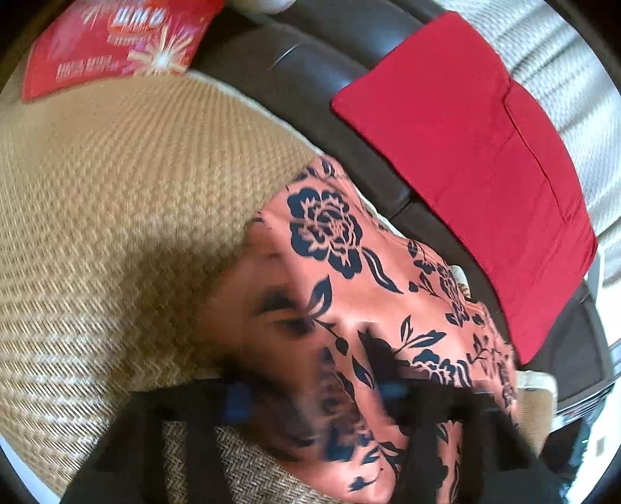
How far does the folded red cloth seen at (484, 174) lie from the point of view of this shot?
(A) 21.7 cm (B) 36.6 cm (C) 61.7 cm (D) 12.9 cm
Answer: B
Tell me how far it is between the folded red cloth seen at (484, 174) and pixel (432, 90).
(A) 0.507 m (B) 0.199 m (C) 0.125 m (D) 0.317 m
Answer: B
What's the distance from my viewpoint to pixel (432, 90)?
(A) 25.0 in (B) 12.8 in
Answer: B
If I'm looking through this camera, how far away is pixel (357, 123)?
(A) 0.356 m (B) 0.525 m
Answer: A
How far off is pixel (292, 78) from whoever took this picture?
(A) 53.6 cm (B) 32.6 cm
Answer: B
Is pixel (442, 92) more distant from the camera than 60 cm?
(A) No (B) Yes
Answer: A
